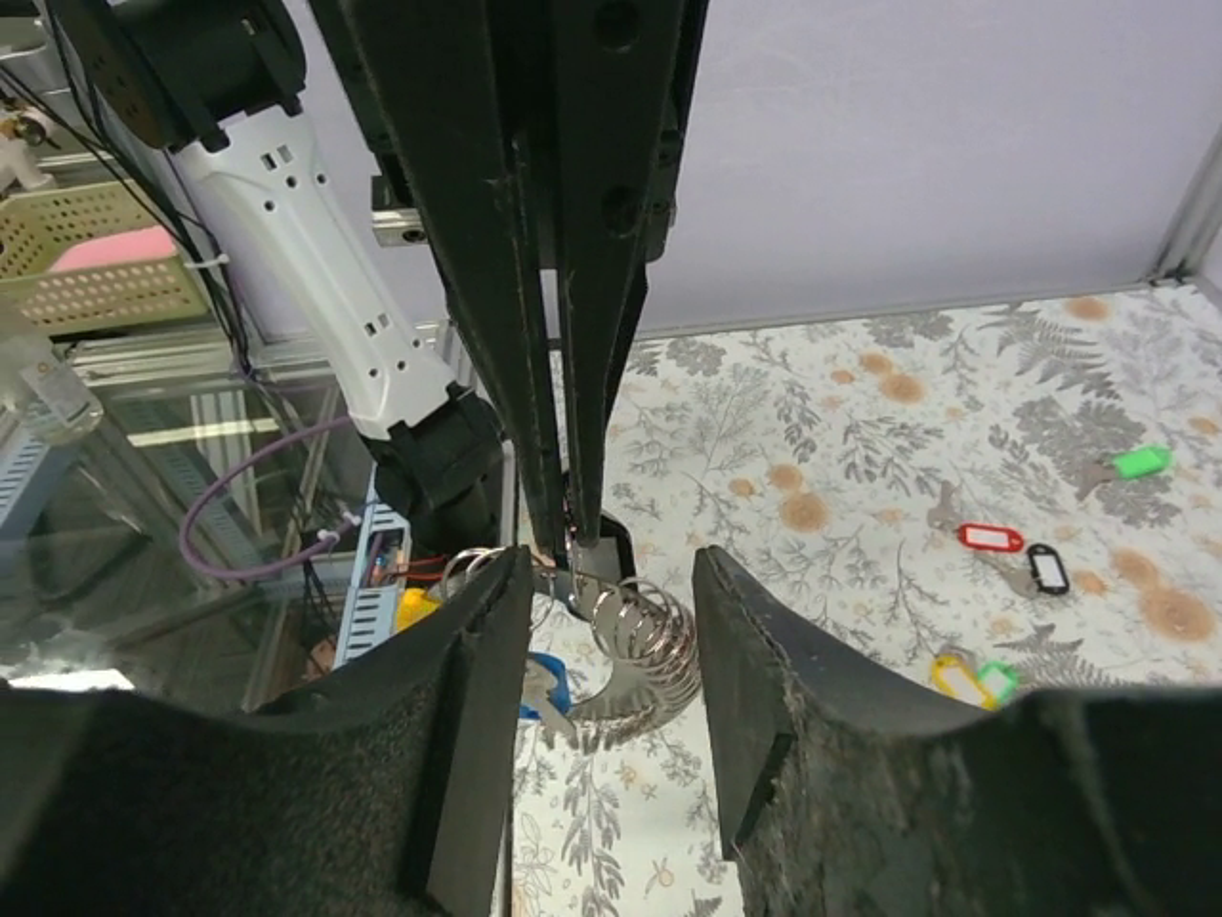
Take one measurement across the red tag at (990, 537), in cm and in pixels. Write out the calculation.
Real span ≈ 4.7 cm
Edge pixels: (958, 534), (1023, 541)
Span in the image = sqrt((1023 - 958)^2 + (541 - 534)^2) = 65 px
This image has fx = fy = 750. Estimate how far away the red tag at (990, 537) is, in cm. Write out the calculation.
Distance = focal length * real span / span in the image = 750 * 4.7 / 65 = 54.2 cm
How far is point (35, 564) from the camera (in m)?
0.63
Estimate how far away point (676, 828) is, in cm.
45.0
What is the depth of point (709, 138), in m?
0.70
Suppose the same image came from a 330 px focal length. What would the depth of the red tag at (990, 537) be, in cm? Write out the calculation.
Distance = focal length * real span / span in the image = 330 * 4.7 / 65 = 23.9 cm
